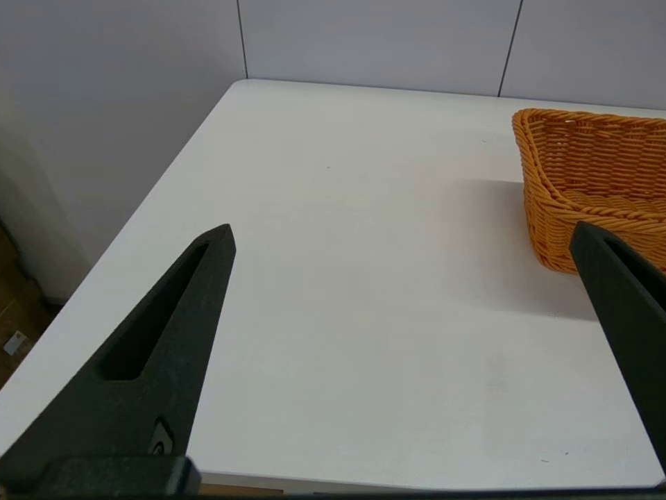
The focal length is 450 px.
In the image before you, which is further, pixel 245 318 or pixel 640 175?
pixel 640 175

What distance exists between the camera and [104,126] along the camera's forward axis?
0.816 metres

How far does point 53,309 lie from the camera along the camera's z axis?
130.2 centimetres

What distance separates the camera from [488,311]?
0.354 meters

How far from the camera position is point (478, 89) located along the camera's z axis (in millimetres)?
683

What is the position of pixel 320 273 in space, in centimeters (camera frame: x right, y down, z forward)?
(-0.9, 2.1, 38.8)

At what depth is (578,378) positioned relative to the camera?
30.7 cm

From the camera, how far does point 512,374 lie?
31.0 centimetres

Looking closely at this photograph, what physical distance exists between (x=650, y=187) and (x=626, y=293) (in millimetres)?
470

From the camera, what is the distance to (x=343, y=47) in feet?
2.182

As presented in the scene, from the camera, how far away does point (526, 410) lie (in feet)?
0.949

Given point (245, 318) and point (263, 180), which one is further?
point (263, 180)

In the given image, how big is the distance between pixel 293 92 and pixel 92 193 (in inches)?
19.70

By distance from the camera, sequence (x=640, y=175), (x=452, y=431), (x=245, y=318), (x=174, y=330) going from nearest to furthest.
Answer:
(x=174, y=330), (x=452, y=431), (x=245, y=318), (x=640, y=175)

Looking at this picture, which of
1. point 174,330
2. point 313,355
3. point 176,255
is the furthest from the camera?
point 176,255

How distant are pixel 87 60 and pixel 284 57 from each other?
12.14 inches

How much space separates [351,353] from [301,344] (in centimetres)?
3.7

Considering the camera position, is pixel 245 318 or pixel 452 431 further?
pixel 245 318

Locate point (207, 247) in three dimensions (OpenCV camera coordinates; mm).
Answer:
(-29, -1, 109)

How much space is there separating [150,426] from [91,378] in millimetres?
13

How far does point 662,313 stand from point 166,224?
41.9 cm

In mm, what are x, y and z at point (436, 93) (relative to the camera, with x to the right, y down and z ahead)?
(162, -244, 689)

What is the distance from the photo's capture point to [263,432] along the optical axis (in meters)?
0.281
